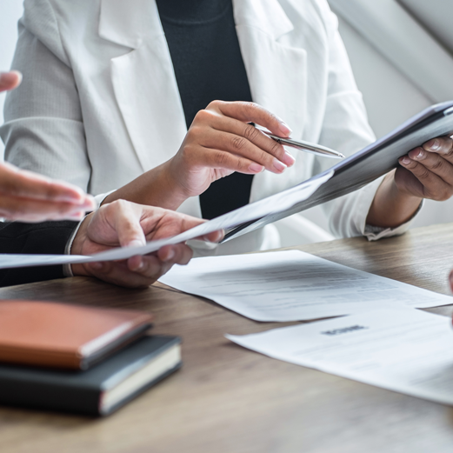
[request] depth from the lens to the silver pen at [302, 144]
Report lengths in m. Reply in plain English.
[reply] Depth: 0.618 m.
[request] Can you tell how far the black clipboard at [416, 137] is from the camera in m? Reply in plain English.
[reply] Looks like 0.553 m.
